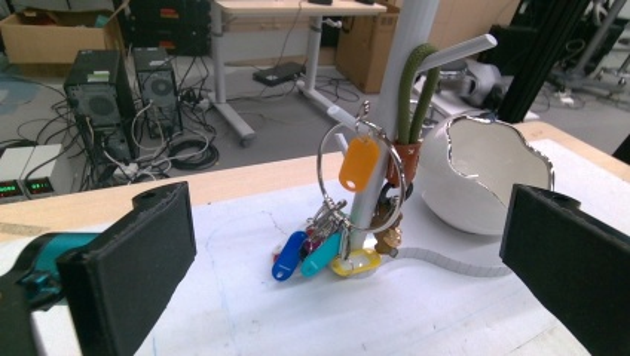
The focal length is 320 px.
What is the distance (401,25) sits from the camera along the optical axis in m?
0.187

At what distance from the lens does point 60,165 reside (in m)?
1.147

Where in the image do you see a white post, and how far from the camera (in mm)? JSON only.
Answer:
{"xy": [387, 104], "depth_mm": 211}

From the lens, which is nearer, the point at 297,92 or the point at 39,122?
the point at 39,122

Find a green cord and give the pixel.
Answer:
[407, 89]

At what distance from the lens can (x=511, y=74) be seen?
2939 millimetres

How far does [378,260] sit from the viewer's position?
29.2cm

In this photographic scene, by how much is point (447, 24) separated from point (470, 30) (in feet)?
0.836

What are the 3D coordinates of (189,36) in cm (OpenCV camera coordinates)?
(-92.3, -104.3, 237.5)

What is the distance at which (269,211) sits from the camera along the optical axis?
1.145ft

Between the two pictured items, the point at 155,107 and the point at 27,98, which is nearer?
the point at 155,107

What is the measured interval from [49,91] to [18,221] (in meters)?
2.036

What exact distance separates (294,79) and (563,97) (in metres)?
2.233

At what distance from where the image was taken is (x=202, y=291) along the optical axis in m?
0.266

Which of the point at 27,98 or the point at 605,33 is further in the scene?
the point at 605,33

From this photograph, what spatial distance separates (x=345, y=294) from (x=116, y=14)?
99.08 inches

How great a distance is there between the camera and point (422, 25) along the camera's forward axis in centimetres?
18.2

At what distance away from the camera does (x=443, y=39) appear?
2775mm

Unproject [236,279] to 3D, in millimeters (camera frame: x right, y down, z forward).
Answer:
(-67, 90, 279)
